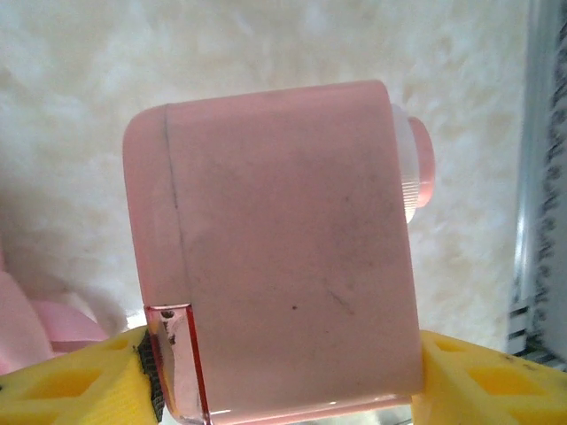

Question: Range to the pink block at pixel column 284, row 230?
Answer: The depth is 2.9 inches.

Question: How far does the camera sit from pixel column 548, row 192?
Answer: About 15.0 inches from the camera.

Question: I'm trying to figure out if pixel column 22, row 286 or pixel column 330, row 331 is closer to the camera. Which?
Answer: Pixel column 330, row 331 is nearer the lens.

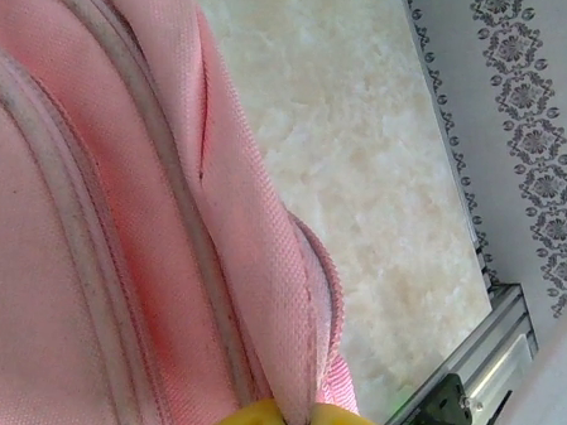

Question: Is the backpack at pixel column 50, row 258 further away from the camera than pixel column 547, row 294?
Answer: No

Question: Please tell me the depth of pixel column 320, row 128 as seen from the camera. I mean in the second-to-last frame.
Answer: Around 2.9 inches.

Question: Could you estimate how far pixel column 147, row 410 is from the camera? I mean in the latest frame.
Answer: Roughly 4.4 inches from the viewpoint.

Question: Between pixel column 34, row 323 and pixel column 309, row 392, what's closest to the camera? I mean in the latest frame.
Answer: pixel column 309, row 392

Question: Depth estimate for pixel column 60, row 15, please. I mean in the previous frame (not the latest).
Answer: Roughly 7.7 inches from the viewpoint.

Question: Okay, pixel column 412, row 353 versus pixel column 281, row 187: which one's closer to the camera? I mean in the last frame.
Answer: Pixel column 281, row 187 is closer.

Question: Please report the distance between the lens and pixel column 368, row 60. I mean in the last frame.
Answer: Around 21.6 inches.

